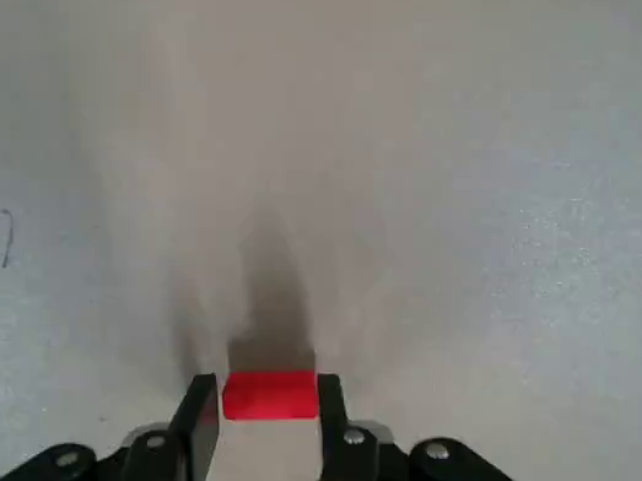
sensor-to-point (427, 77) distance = 15.0 cm
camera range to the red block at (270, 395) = 15.1 cm
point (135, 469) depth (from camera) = 9.7 cm
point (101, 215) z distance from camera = 15.5 cm
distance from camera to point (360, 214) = 15.8 cm
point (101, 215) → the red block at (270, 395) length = 8.2 cm
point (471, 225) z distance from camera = 16.0 cm
